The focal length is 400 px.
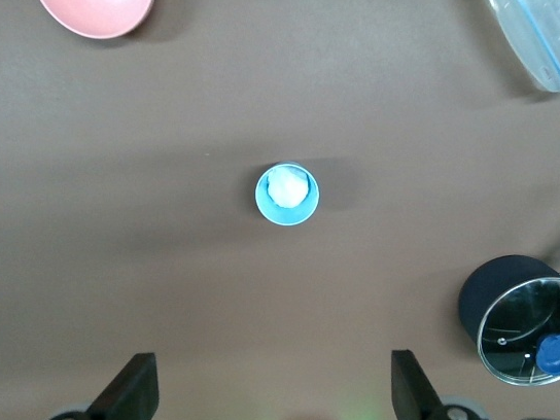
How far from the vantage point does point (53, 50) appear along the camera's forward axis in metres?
0.522

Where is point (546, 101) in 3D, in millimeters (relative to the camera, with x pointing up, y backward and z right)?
(146, -514, 358)

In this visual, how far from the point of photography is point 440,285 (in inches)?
23.67

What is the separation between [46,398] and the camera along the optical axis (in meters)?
0.690

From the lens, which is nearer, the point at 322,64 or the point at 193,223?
the point at 322,64

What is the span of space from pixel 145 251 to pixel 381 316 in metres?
0.375

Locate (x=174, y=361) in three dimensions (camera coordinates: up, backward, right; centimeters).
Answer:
(-24.9, -65.9, -17.2)

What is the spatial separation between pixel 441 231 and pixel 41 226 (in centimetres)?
58.4

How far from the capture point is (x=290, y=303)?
2.029 feet

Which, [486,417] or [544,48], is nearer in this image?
[544,48]

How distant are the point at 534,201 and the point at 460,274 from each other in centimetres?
15.0

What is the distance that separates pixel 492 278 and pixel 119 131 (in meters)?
0.560

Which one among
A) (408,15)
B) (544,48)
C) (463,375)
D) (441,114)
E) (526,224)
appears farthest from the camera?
(463,375)

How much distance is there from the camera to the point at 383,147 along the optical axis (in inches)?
21.32

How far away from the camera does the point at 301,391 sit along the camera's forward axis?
669 millimetres

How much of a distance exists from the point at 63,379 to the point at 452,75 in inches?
30.02

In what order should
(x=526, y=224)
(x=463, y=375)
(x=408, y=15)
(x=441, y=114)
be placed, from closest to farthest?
(x=408, y=15) → (x=441, y=114) → (x=526, y=224) → (x=463, y=375)

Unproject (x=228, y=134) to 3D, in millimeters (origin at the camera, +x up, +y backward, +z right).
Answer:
(102, -545, -70)

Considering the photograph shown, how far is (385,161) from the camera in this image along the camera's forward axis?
0.547 meters

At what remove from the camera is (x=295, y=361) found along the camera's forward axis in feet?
2.134

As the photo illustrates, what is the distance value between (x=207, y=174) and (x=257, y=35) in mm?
195

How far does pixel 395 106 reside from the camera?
524 millimetres

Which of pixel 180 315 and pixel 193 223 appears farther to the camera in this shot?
pixel 180 315
